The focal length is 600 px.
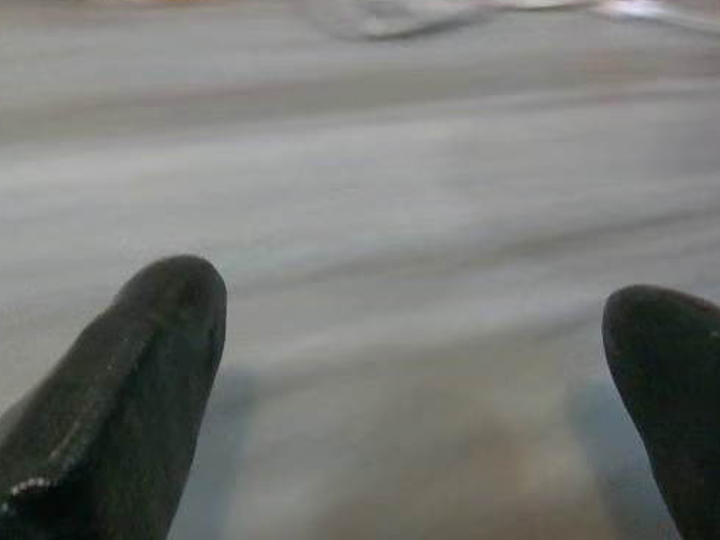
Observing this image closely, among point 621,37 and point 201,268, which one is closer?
point 201,268

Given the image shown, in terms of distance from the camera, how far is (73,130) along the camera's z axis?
0.20 metres

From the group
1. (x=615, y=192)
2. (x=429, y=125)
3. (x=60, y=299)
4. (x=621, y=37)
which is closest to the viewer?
(x=60, y=299)

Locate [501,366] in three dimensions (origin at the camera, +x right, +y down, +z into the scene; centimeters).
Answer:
(3.0, 2.0, 12.4)

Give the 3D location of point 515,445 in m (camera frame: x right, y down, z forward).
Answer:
(0.029, 0.033, 0.110)

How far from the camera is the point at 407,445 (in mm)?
110

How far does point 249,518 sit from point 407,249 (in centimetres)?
7.9

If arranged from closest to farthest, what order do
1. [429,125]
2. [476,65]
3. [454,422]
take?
1. [454,422]
2. [429,125]
3. [476,65]

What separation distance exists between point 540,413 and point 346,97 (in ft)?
0.50

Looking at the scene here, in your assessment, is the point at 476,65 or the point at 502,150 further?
the point at 476,65

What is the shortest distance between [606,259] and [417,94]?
0.366 feet

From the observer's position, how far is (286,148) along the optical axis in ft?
0.64

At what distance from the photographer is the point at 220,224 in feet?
0.53

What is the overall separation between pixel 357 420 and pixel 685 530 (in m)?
0.06

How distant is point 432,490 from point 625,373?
0.04 m

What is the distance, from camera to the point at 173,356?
2.98 inches

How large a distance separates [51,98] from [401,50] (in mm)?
147

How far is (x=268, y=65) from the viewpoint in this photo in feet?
0.83

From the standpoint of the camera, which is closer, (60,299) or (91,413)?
(91,413)

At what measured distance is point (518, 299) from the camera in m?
0.14

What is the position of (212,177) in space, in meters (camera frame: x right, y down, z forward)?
(-0.045, -0.028, 0.181)

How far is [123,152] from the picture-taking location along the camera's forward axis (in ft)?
0.63

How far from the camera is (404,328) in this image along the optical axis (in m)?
0.13
